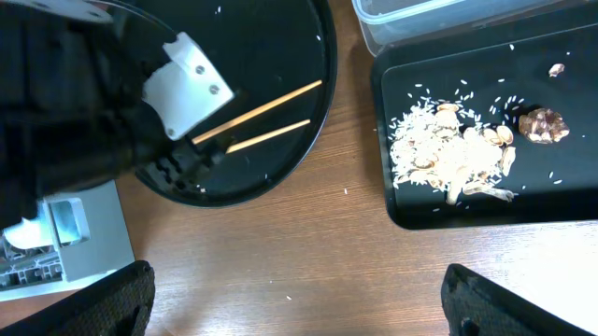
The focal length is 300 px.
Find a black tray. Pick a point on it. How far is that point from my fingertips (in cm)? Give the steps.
Where the fingertips would meet: pixel (295, 278), depth: about 9.5 cm
Black tray: pixel (474, 57), depth: about 31.6 cm
Ahead = object depth - fingertip depth = 31.6 - 9.5 = 22.1 cm
Right of the fingertips: about 18.7 cm
Down from the fingertips: about -15.0 cm
Distance = sqrt(ahead^2 + right^2 + down^2) = sqrt(22.1^2 + 18.7^2 + (-15.0)^2) = 32.6 cm
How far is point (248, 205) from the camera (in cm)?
41.1
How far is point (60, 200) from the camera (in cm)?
40.3
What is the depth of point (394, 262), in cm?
35.7
